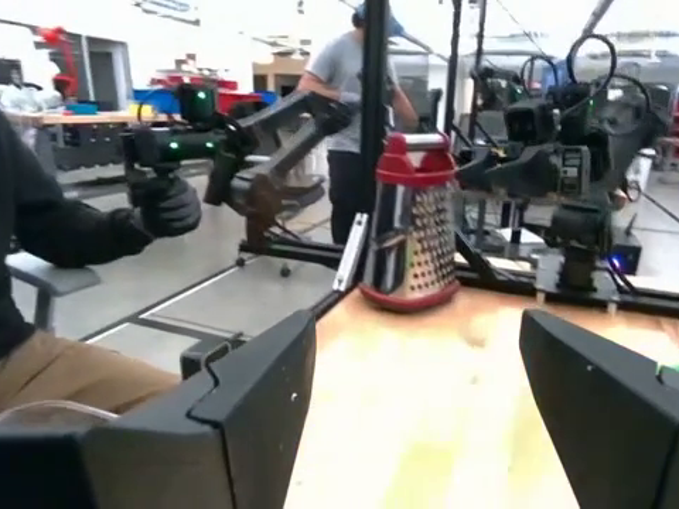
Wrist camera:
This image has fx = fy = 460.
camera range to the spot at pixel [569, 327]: 9 centimetres.
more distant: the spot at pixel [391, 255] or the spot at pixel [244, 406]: The spot at pixel [391, 255].
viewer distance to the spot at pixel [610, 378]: 7 centimetres.
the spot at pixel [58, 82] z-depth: 328 centimetres.
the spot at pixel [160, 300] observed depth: 273 centimetres.
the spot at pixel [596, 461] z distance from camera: 7 centimetres.
